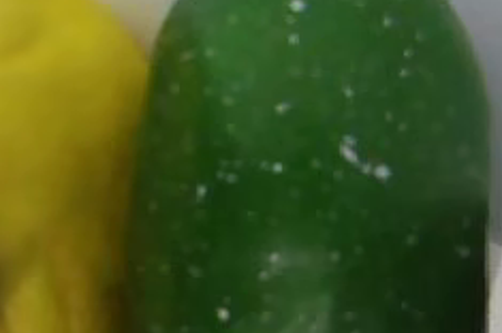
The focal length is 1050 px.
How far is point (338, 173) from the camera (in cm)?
10.5
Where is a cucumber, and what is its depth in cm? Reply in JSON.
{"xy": [312, 180], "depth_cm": 10.6}
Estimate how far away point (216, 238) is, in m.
0.112
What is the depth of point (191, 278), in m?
0.116
